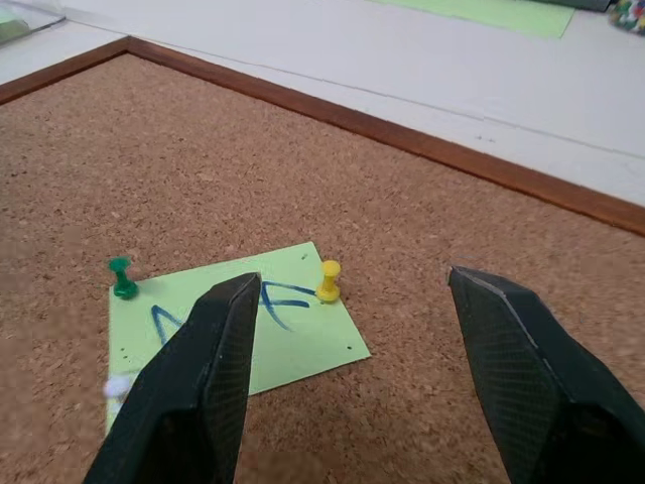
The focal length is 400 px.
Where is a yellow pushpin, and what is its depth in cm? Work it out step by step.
Position in the image: (330, 281)
Edges: (328, 303), (329, 260)
Apparent size = √((329 − 328)² + (303 − 260)²) = 43 px
Real size ≈ 1.5 cm
Depth = focal length × real size ÷ apparent size = 400 × 1.5 ÷ 43 = 14.0 cm
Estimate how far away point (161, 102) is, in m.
0.228
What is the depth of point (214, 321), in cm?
7.6
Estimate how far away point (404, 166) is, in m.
0.194
